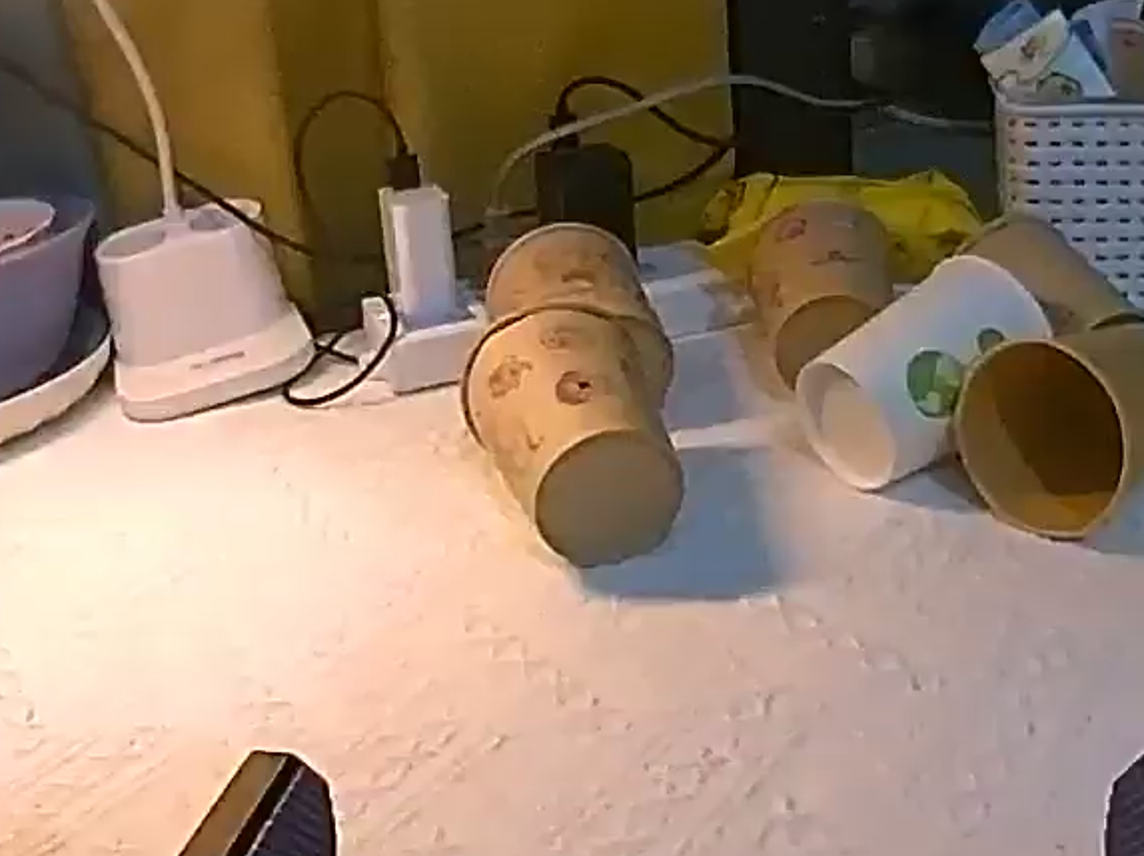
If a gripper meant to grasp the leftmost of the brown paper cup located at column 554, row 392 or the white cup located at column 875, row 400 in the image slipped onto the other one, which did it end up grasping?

the white cup

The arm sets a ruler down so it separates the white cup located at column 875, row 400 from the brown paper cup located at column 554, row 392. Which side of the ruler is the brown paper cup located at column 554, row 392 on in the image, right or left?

left

